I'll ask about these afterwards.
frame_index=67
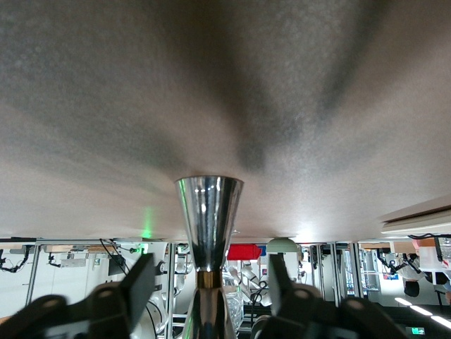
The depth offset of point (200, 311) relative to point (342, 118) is 59mm.
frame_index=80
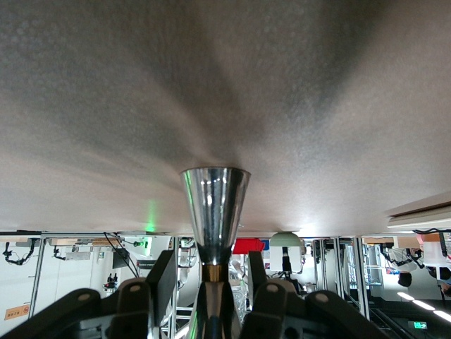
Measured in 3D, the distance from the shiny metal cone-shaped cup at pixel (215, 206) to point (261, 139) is 55mm.
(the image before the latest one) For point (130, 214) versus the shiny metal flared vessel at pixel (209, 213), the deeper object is point (130, 214).
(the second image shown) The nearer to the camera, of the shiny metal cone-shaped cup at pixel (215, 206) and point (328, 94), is point (328, 94).
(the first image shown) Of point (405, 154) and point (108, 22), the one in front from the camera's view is point (108, 22).
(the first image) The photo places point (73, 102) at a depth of 69mm.
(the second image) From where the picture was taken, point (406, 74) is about 61mm away.
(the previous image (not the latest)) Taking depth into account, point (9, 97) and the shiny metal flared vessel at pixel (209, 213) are 100mm apart.
